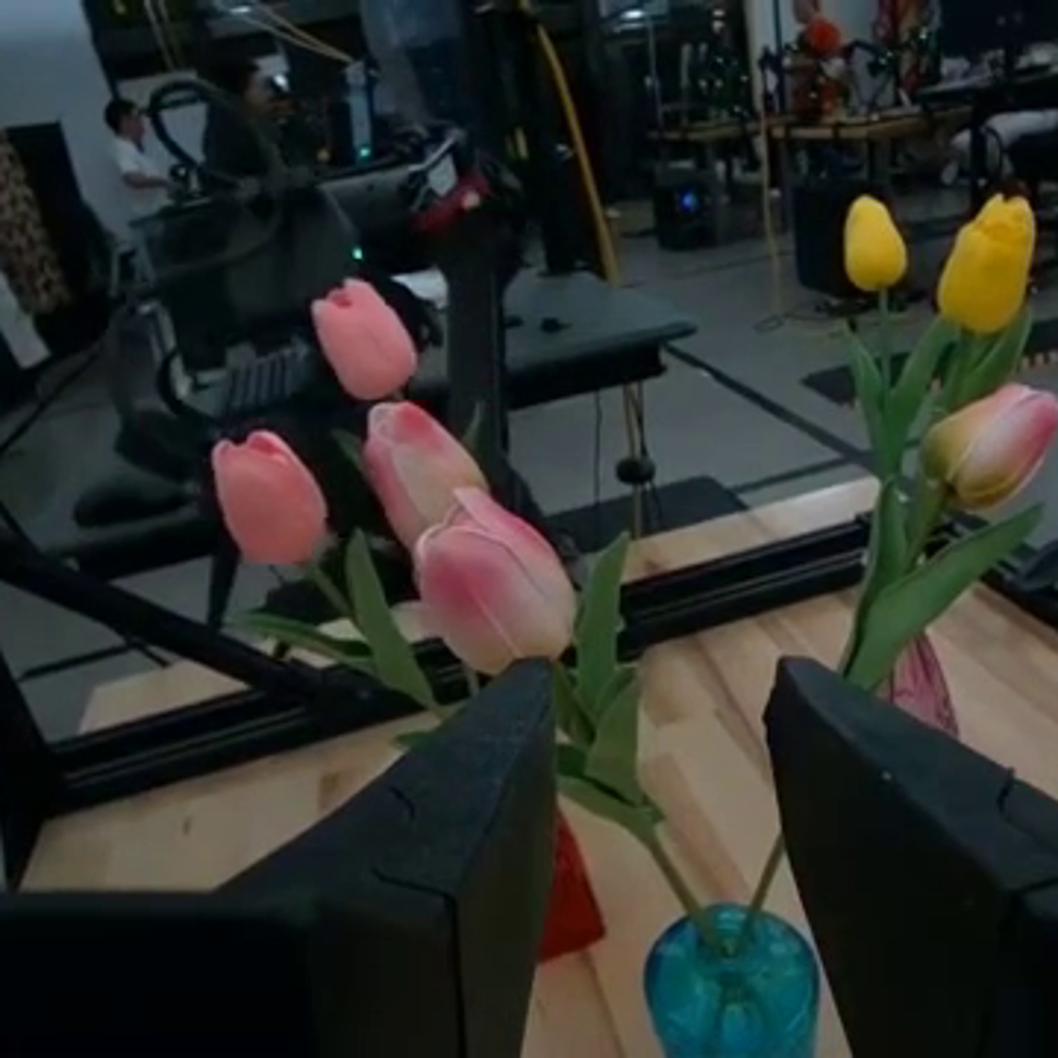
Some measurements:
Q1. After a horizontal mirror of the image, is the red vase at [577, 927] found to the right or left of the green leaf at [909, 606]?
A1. right

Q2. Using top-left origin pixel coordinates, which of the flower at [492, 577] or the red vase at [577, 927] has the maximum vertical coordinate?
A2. the red vase

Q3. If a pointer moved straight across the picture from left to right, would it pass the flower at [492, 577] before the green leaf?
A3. yes

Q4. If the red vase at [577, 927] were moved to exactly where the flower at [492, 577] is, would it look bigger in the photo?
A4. yes

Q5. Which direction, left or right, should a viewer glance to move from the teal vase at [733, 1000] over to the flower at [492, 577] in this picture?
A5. left

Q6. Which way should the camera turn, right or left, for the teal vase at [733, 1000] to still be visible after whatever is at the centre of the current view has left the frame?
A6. right

